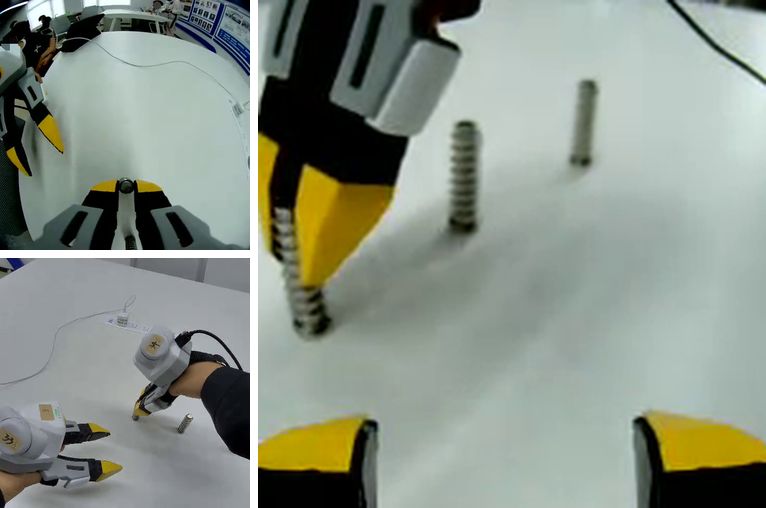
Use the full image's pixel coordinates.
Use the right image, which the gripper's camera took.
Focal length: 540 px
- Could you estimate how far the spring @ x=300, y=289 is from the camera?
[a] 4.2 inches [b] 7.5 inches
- [b] 7.5 inches
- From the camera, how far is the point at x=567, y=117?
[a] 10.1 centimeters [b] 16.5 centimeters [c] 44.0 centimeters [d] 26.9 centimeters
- [c] 44.0 centimeters
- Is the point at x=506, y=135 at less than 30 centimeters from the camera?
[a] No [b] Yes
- [a] No
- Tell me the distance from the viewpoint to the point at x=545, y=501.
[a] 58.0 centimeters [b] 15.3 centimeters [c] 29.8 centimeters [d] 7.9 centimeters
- [b] 15.3 centimeters
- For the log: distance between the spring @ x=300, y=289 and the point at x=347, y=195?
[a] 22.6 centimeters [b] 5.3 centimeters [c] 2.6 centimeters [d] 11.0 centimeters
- [b] 5.3 centimeters
